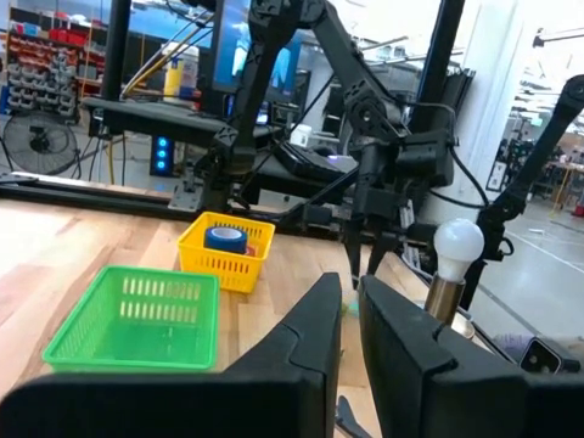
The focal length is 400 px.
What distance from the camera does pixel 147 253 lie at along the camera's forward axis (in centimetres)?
62.4

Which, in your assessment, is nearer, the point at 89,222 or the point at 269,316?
the point at 269,316

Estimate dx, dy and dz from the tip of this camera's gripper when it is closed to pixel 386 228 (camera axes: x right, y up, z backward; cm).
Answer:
(10.7, 0.8, -39.9)

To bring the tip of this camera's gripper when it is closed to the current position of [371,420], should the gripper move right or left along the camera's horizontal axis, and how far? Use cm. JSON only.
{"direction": "right", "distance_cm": 5.8}

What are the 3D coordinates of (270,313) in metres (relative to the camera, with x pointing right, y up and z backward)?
(-0.027, -0.123, -0.515)

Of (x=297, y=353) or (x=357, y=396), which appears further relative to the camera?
(x=357, y=396)

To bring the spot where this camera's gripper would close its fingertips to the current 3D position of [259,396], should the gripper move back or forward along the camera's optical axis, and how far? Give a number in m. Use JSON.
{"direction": "back", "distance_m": 0.073}

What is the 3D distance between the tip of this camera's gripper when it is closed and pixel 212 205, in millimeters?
666

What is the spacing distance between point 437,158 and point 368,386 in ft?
0.947

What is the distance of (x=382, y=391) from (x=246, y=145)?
65.0 centimetres

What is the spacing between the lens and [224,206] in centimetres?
76.0

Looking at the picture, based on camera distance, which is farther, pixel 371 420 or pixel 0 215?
pixel 0 215

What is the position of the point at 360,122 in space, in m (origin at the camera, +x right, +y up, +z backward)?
(0.095, 0.132, -0.536)

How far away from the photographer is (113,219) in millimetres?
741

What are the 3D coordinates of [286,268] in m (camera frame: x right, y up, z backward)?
(-0.008, -0.082, -0.660)

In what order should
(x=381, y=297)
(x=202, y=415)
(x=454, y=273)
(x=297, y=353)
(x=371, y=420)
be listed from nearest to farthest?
(x=202, y=415)
(x=297, y=353)
(x=381, y=297)
(x=371, y=420)
(x=454, y=273)

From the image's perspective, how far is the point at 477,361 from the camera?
0.194 feet

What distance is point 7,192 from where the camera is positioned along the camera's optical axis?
74.9 centimetres

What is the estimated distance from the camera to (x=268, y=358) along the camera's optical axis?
6.3 centimetres

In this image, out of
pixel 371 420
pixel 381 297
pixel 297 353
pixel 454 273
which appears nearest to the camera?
pixel 297 353

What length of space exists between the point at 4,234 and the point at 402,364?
0.699 metres

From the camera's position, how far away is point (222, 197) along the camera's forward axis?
74.9 cm

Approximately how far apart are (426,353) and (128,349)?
15.55 inches

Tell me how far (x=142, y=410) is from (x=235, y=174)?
0.711 meters

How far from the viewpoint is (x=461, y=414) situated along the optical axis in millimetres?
47

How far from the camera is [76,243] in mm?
613
